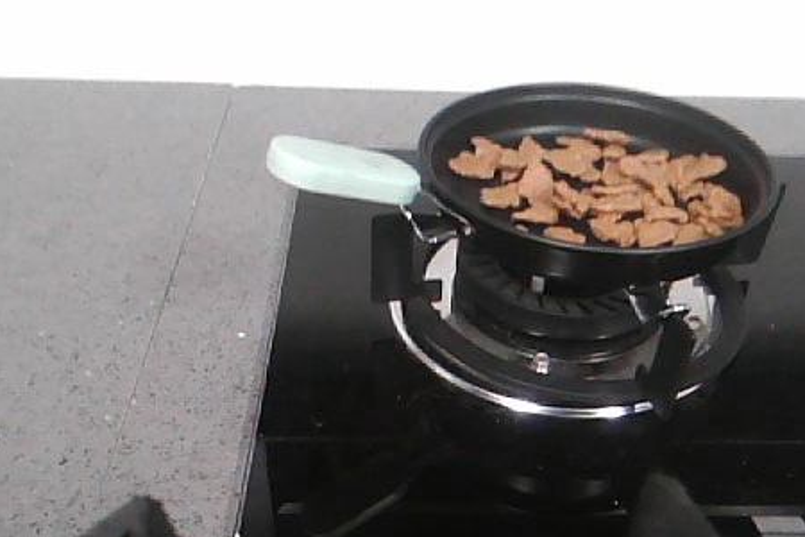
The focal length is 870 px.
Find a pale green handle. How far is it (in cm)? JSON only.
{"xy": [308, 163], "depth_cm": 33.0}
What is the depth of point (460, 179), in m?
0.429
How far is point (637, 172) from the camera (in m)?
0.429
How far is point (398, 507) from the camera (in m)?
0.362
